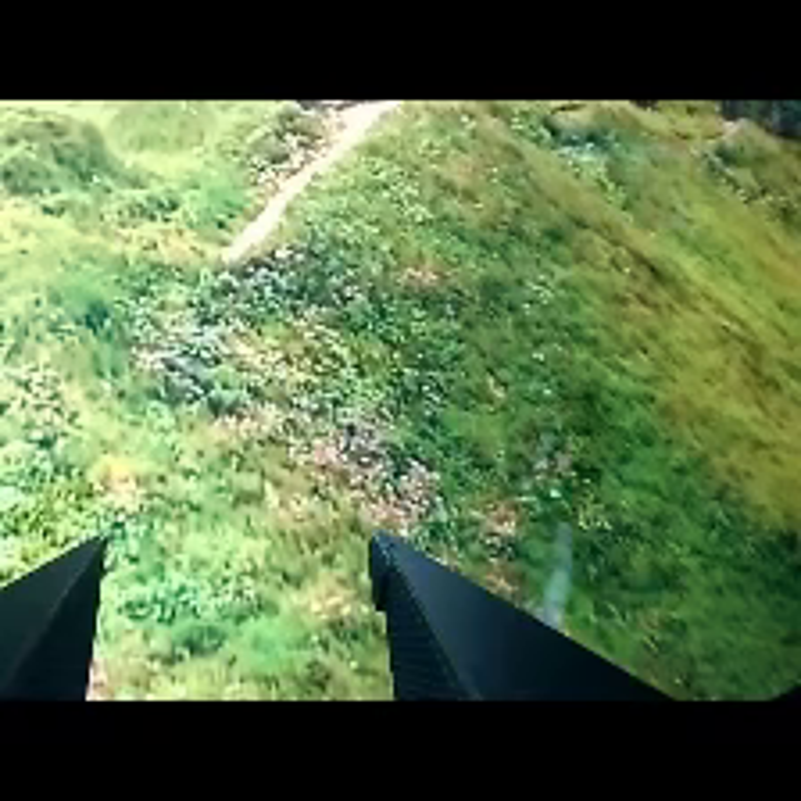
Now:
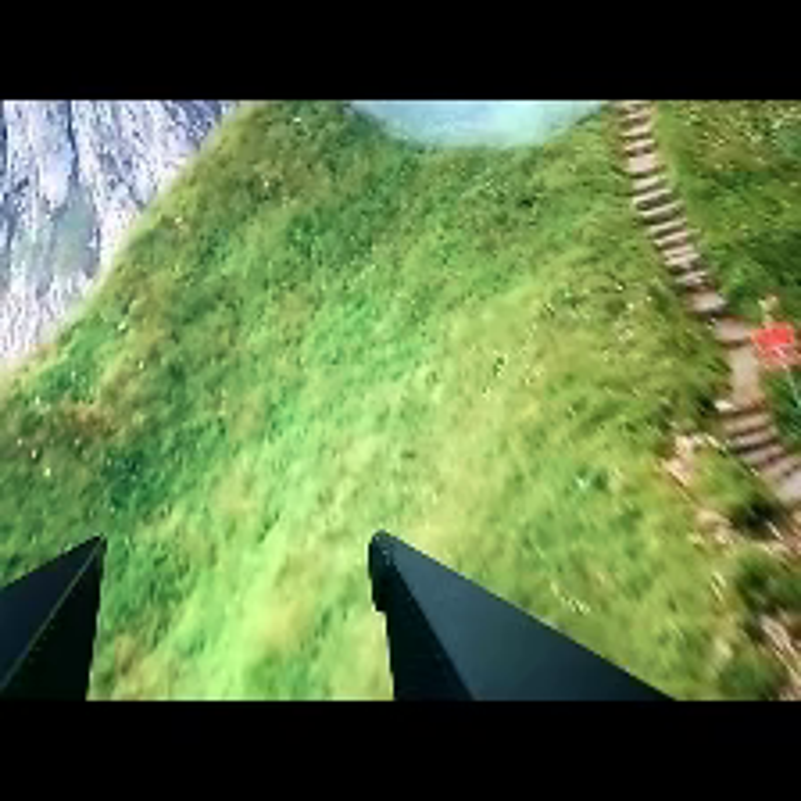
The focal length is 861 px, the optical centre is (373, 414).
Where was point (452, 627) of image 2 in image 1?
on the gripper
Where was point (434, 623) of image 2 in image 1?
on the gripper
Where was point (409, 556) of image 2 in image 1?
on the gripper
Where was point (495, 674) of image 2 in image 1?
on the gripper
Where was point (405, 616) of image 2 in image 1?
on the gripper
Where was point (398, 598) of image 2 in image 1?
on the gripper
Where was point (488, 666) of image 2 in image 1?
on the gripper
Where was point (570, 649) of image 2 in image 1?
on the gripper
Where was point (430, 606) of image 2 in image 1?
on the gripper
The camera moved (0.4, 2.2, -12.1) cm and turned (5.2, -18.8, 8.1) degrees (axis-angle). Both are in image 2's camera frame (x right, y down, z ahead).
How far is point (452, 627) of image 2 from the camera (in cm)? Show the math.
Same point in image 1: it moves with the camera, so can't triangulate
Depth ≈ 12.1 cm
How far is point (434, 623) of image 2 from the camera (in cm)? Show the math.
Same point in image 1: it moves with the camera, so can't triangulate
Depth ≈ 12.5 cm
